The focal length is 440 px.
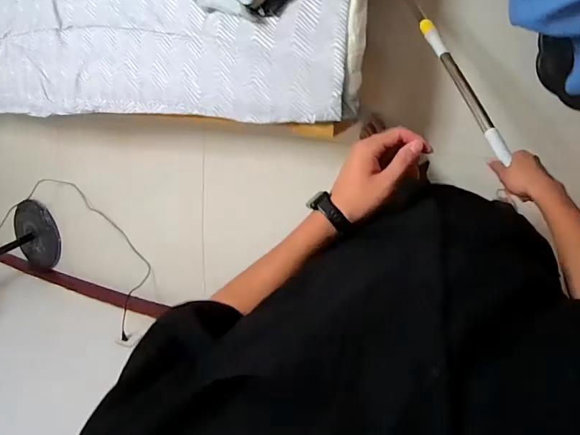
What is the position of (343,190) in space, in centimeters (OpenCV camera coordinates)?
(6.1, -3.1, 49.4)

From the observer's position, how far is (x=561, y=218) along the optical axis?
494mm

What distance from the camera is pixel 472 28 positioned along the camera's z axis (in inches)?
49.76

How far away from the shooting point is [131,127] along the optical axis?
5.356 ft

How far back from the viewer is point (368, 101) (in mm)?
1684

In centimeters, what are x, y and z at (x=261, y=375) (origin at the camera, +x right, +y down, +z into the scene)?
(-2.2, 10.6, 28.4)

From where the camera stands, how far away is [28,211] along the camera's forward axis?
1931 millimetres

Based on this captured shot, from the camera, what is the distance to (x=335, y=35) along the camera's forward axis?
916mm

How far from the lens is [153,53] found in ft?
3.436

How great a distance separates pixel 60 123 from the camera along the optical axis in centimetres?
174.0

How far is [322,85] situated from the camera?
37.47 inches
